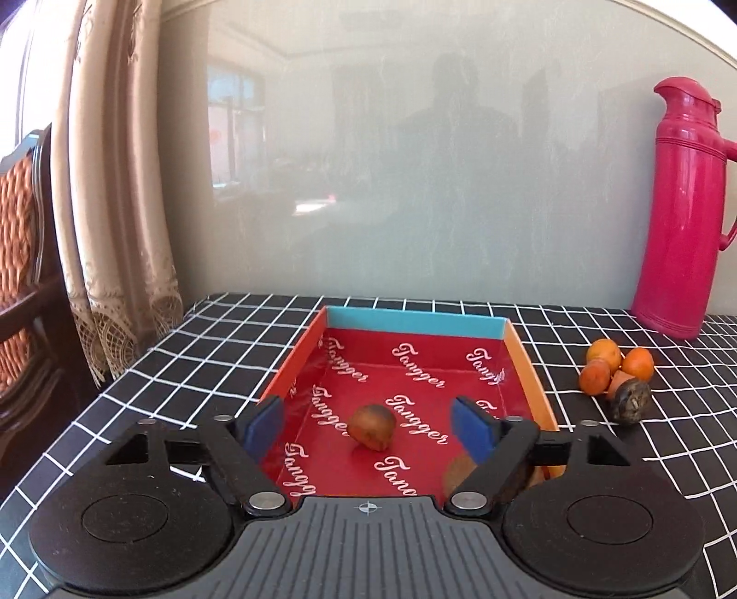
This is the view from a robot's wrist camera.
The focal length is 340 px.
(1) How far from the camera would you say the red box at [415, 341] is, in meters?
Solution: 0.306 meters
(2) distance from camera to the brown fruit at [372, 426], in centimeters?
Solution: 21.1 centimeters
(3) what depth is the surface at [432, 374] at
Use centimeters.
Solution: 30.5 centimeters
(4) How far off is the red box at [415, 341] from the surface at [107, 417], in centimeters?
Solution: 29.3 centimeters
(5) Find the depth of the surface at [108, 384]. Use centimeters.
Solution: 47.0 centimeters
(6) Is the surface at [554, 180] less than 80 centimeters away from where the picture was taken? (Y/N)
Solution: Y
